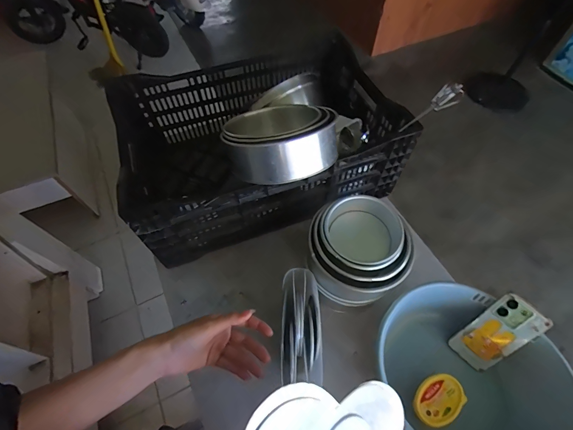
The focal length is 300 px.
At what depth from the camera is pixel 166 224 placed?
56.1 centimetres

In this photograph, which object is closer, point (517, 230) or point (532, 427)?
point (532, 427)

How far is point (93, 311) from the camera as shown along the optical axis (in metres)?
1.287

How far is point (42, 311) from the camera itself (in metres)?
1.046

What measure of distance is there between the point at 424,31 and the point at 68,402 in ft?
9.355

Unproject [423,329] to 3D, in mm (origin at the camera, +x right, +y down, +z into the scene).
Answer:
(274, 231, 606)

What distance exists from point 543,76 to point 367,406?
2498 millimetres

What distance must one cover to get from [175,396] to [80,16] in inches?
96.03

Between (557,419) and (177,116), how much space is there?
99.7 cm

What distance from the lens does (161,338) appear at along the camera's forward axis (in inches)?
13.69

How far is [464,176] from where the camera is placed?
169.3 centimetres

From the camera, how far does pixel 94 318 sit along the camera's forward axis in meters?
1.283

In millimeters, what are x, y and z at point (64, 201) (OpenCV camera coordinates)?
(-1008, -62, 1370)

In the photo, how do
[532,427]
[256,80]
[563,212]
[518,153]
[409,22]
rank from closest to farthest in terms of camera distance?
[532,427], [256,80], [563,212], [518,153], [409,22]

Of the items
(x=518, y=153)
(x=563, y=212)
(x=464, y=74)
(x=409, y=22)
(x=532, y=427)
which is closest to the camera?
(x=532, y=427)

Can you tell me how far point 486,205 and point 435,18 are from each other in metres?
1.543

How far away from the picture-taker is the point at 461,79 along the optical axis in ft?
6.456

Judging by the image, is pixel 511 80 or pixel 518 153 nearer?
pixel 518 153

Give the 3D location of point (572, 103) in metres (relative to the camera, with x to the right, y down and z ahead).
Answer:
(1.754, -0.682, 1.852)

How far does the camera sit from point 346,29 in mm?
2240

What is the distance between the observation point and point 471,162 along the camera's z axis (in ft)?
5.531

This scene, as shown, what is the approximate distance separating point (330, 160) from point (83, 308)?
1.261 m

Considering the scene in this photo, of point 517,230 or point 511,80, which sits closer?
point 517,230
